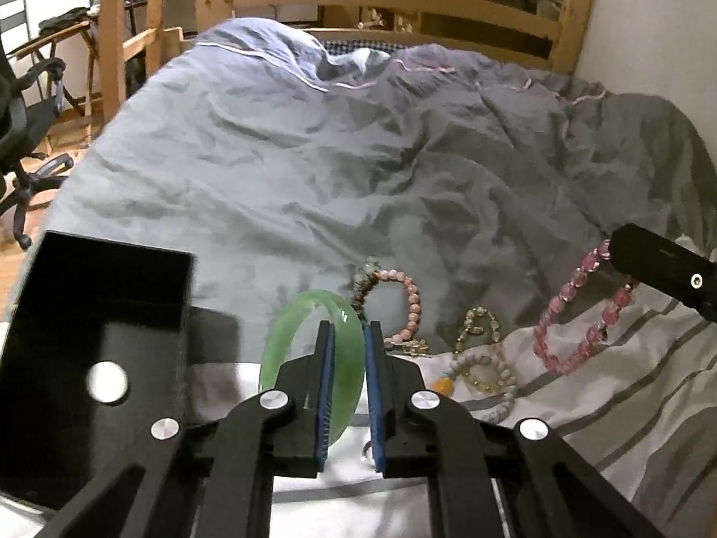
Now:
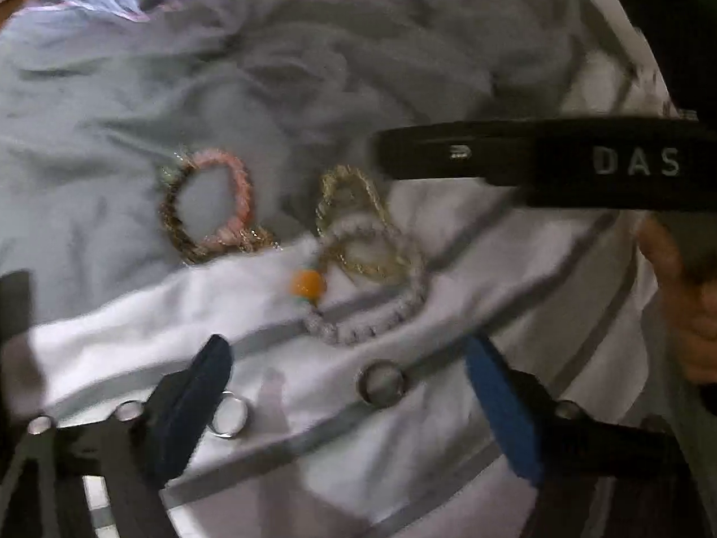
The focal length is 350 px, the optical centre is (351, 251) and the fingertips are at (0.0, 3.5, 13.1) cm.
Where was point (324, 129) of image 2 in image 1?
[473, 272]
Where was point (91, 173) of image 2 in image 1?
[293, 254]
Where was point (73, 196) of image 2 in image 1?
[276, 267]
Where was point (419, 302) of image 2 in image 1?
[505, 413]
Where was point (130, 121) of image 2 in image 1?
[329, 220]
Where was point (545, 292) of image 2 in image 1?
[584, 423]
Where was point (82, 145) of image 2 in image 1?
[287, 227]
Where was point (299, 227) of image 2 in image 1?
[445, 347]
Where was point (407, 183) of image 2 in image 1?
[520, 331]
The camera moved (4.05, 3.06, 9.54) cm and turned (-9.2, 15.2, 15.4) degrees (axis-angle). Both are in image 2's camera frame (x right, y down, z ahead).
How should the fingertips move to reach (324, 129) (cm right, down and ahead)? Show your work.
In image 1: (473, 272)
Lens distortion: too large to triangulate
Depth by eye: about 22.1 cm
Right of the camera: about -1.8 cm
Down from the camera: about -8.1 cm
From the fingertips = (right, down, depth) - fingertips = (-1.8, -8.1, 22.1) - (0.0, 3.5, 13.1) = (-1.8, -11.6, 9.0) cm
Between the fingers? no
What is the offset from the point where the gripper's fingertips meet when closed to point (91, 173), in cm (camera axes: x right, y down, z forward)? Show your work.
In image 1: (293, 254)
Lens distortion: too large to triangulate
Depth by eye: about 17.2 cm
Right of the camera: about -16.4 cm
Down from the camera: about -4.9 cm
From the fingertips = (right, down, depth) - fingertips = (-16.4, -4.9, 17.2) - (0.0, 3.5, 13.1) = (-16.4, -8.4, 4.1) cm
Between the fingers? no
